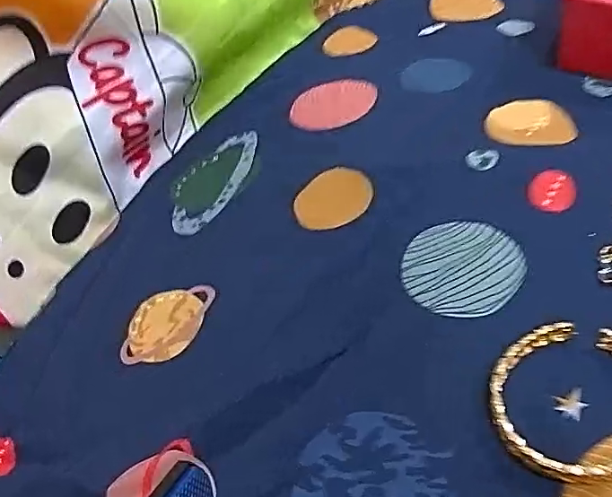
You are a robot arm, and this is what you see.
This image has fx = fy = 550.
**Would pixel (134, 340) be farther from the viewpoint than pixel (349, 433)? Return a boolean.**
True

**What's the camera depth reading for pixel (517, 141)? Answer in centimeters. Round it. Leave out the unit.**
25

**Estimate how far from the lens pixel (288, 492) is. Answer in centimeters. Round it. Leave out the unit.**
16

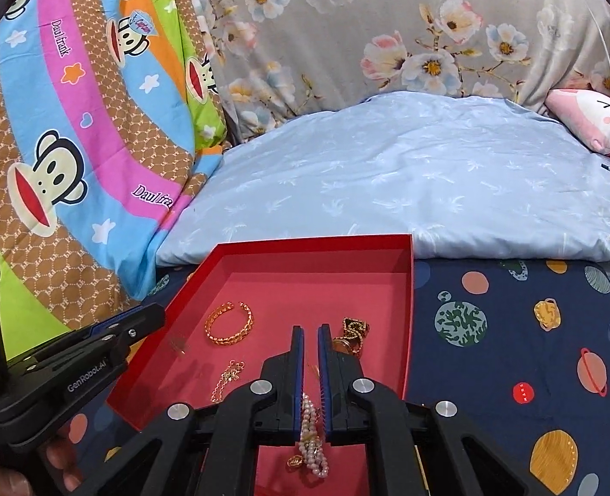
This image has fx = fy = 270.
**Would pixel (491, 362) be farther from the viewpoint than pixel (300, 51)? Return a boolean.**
False

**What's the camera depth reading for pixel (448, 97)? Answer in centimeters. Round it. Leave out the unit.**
74

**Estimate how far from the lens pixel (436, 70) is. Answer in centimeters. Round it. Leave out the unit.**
71

